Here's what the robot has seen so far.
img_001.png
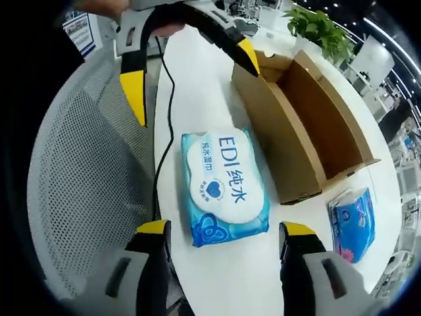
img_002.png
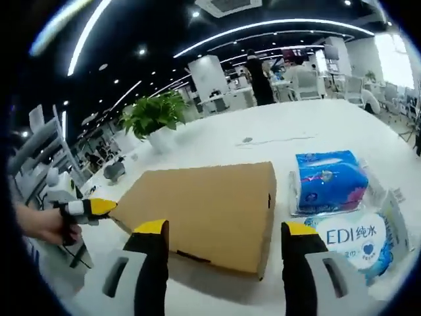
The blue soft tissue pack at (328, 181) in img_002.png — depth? 16.5 centimeters
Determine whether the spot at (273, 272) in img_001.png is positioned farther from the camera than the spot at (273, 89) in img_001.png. no
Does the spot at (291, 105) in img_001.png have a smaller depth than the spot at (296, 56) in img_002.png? yes
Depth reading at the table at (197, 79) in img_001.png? 28.4 centimeters
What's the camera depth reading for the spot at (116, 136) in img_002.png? 107.4 centimeters
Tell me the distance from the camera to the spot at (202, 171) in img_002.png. 22.8 centimeters
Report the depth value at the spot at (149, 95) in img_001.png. 25.1 centimeters
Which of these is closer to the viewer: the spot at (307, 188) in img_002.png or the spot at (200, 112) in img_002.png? the spot at (307, 188) in img_002.png
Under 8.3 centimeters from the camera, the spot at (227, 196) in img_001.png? no
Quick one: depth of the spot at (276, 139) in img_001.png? 17.7 centimeters
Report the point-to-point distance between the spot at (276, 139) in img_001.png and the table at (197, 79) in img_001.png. 23.4 centimeters
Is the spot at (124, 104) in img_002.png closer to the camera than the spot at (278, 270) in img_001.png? no
